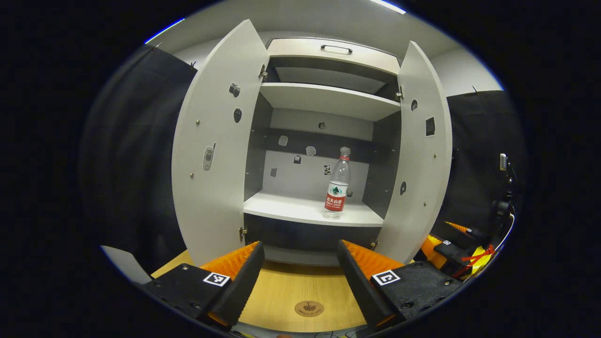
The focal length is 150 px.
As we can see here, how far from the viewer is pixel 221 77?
0.655 feet

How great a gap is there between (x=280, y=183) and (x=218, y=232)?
43.7cm

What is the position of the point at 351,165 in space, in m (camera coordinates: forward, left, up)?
(0.677, -0.242, 0.029)

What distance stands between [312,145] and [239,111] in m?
0.42

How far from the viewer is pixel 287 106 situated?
615mm

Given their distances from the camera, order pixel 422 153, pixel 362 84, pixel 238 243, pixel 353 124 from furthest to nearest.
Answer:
pixel 353 124, pixel 362 84, pixel 238 243, pixel 422 153

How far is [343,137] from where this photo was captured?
668 mm

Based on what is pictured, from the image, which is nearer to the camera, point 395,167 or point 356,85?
point 395,167

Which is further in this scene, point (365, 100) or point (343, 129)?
point (343, 129)

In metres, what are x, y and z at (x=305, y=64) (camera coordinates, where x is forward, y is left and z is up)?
(0.434, -0.023, 0.465)

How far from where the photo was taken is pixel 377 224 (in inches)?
16.20

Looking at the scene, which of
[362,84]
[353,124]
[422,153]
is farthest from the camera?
[353,124]

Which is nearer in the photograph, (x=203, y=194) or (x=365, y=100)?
(x=203, y=194)

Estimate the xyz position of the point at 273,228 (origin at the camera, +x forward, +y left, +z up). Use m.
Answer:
(0.658, 0.123, -0.307)

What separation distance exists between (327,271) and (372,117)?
2.624ft

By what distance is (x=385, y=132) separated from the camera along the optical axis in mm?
518

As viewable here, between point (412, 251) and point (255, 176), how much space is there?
1.924 ft

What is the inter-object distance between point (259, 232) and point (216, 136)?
0.52 m

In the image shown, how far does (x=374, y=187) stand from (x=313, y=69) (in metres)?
0.61

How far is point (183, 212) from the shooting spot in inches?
6.94

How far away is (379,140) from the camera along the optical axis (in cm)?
57.1

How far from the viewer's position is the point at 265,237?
57.1cm

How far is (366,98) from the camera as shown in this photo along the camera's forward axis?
1.314ft
